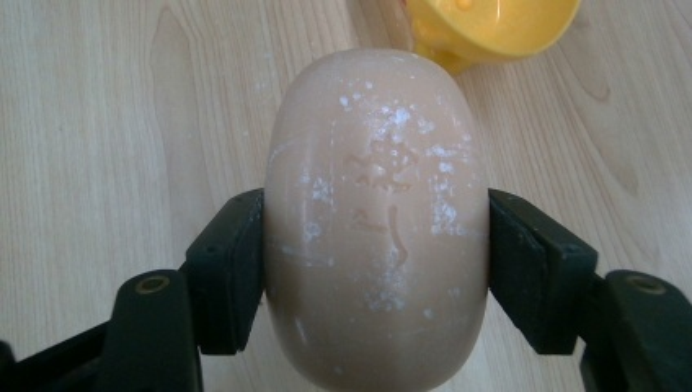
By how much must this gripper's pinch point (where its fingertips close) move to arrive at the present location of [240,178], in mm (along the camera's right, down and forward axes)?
(-62, -15, 70)

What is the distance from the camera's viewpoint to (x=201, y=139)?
18.5 cm

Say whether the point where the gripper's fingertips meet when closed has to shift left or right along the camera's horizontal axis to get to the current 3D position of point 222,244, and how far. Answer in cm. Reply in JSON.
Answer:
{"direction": "left", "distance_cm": 3.2}

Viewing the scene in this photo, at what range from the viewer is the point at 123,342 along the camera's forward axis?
52 millimetres

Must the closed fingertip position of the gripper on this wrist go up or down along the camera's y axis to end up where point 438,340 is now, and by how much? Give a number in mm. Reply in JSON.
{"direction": "down", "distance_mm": 24}

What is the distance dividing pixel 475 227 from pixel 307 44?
15.1 centimetres

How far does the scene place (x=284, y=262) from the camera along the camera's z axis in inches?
3.01

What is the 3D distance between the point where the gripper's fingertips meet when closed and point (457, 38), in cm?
8.6

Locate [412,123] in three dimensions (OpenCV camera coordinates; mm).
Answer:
(14, -16, 77)

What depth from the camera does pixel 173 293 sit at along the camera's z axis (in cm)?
6.2

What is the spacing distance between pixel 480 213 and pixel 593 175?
13.9 centimetres

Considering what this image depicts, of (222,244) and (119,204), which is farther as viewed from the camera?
(119,204)

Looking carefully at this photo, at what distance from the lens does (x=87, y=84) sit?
7.48 inches

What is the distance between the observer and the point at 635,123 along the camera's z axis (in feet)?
0.606

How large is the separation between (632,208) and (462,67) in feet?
0.367

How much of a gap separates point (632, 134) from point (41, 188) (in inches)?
12.14

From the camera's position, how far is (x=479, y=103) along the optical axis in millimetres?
187

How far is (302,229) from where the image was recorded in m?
0.074

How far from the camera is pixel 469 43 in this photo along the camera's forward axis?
143 mm

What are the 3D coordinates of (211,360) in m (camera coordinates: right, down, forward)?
(-0.064, 0.079, 0.170)

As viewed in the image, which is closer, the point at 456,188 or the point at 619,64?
the point at 456,188

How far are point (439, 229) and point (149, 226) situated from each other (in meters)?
0.159

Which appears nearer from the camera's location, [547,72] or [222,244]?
[222,244]

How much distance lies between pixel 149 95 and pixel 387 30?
5.24 inches

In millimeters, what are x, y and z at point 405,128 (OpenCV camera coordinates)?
(13, -14, 76)
